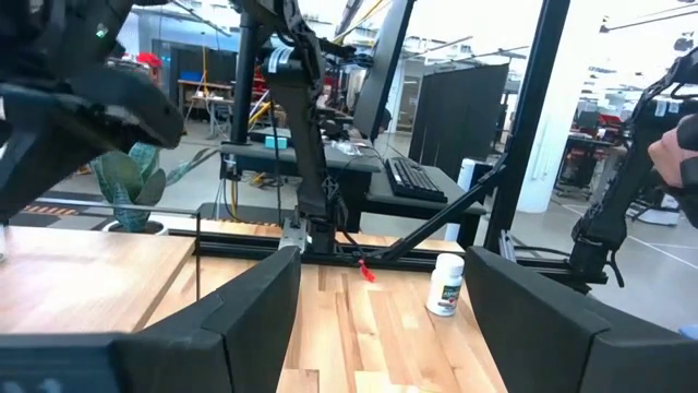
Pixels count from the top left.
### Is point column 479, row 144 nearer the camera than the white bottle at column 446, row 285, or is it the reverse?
The white bottle at column 446, row 285, by the look of it.

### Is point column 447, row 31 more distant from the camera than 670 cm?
nope

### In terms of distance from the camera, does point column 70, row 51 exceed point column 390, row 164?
nope

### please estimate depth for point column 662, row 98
The camera is 56.7 cm from point column 662, row 98.

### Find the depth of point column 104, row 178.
51.7 cm, roughly.

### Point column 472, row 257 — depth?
Around 10.1 cm.

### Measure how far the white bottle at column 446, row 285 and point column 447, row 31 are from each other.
Around 439.4 cm, point to point.

